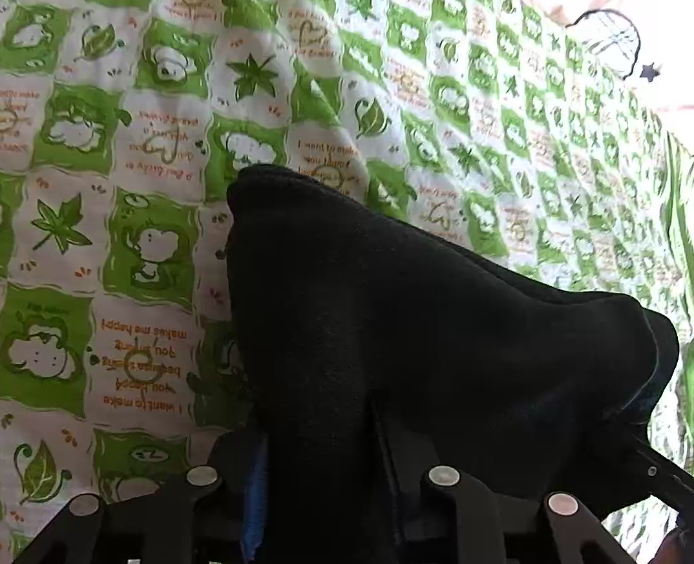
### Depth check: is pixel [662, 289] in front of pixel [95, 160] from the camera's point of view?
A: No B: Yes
A

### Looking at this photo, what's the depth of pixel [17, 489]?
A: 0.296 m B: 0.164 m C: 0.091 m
C

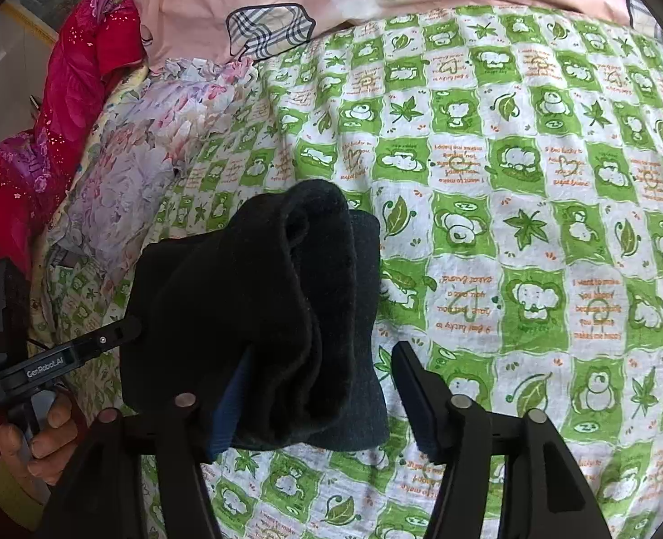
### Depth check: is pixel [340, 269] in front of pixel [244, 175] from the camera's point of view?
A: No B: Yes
B

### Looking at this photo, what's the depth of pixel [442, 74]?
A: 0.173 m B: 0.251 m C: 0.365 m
A

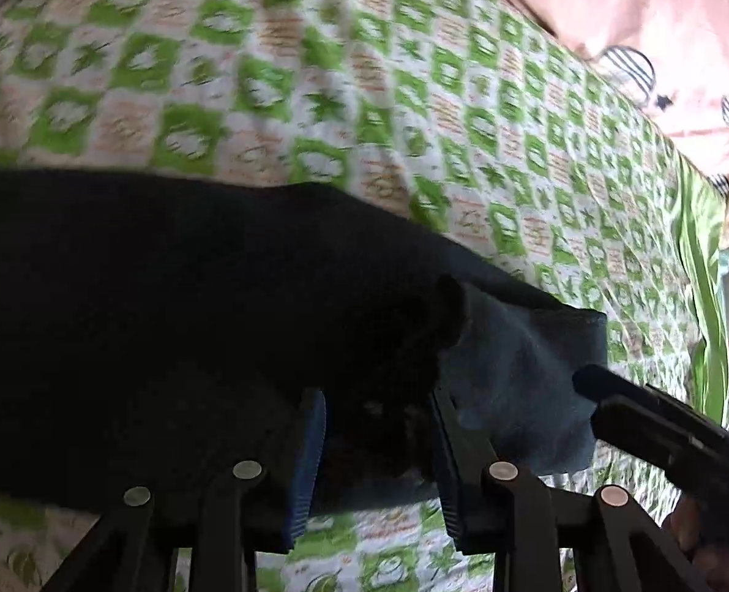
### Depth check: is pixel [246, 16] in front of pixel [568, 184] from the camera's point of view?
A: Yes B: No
A

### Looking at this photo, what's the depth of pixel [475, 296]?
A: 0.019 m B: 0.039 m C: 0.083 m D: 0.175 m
D

